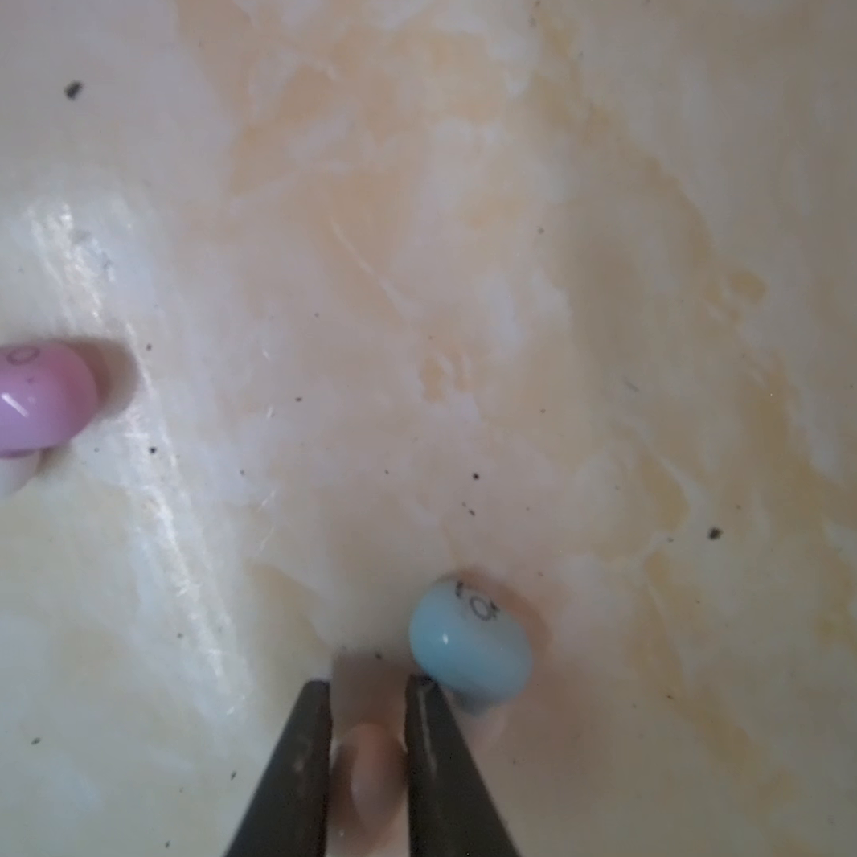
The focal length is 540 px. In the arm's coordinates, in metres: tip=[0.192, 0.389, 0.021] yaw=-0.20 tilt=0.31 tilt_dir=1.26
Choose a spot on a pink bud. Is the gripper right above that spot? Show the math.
Pink bud: pixel (368, 776)
Going straight down, the gripper lands at: (365, 705)
Offset right in the image ≈ 0.000 m
Offset up in the image ≈ -0.006 m
Image right, in the arm's axes = (cos(yaw), sin(yaw)) = (cos(-0.20), sin(-0.20)) = (0.980, -0.199)
Image up, in the arm's axes = (-sin(yaw), cos(yaw)) = (0.199, 0.980)
Move = offset right × image right + offset up × image up = 0.000 × (0.980, -0.199) + (-0.006) × (0.199, 0.980) = (-0.001, -0.006) m
New position = tip + move = (0.192, 0.389) + (-0.001, -0.006) = (0.191, 0.383) m
Distance to move = √((-0.001)² + (-0.006)²) = 0.006 m
Lined up (within 0.02 m)? 0.006 < 0.02, so yes
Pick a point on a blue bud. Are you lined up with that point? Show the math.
Blue bud: pixel (472, 636)
Going straight down, the gripper lands at: (365, 705)
Offset right in the image ≈ 0.017 m
Offset up in the image ≈ 0.016 m
Image right, in the arm's axes = (cos(yaw), sin(yaw)) = (cos(-0.20), sin(-0.20)) = (0.980, -0.199)
Image up, in the arm's axes = (-sin(yaw), cos(yaw)) = (0.199, 0.980)
Move = offset right × image right + offset up × image up = 0.017 × (0.980, -0.199) + 0.016 × (0.199, 0.980) = (0.020, 0.012) m
New position = tip + move = (0.192, 0.389) + (0.020, 0.012) = (0.212, 0.401) m
Distance to move = √(0.020² + 0.012²) = 0.023 m
Lined up (within 0.02 m)? 0.023 ≥ 0.02, so no
